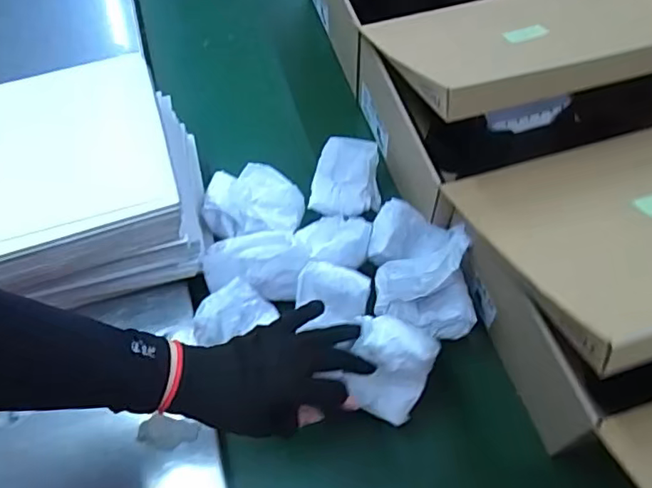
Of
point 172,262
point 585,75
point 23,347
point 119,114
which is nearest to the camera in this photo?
point 23,347

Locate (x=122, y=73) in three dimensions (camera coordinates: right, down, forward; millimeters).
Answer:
(-228, -192, 632)

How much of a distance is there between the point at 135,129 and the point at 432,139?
381mm

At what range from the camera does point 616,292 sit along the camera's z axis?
47.2 cm

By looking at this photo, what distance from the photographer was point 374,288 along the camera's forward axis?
56.3 centimetres

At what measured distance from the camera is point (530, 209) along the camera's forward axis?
52.4 cm

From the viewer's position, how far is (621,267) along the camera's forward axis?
0.483m

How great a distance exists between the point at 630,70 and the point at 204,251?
1.492 ft

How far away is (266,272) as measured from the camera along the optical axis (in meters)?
0.594

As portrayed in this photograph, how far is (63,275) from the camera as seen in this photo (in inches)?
21.77

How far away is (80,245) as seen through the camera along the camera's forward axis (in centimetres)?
52.1

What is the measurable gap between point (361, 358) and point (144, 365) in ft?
0.639

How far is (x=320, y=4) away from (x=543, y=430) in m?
0.687

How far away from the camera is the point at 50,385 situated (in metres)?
0.416

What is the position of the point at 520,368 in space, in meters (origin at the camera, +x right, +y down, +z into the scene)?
(0.199, 0.128, 0.590)

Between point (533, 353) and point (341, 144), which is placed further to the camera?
point (341, 144)

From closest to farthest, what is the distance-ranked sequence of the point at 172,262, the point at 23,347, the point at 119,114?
the point at 23,347
the point at 172,262
the point at 119,114

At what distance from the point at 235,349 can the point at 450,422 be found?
0.261 metres

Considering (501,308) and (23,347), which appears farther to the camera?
(501,308)

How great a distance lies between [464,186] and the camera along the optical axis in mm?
564

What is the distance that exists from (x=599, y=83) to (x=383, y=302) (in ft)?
0.951

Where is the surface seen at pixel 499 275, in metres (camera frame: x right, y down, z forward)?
(0.173, 0.031, 0.569)

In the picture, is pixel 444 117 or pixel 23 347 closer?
pixel 23 347
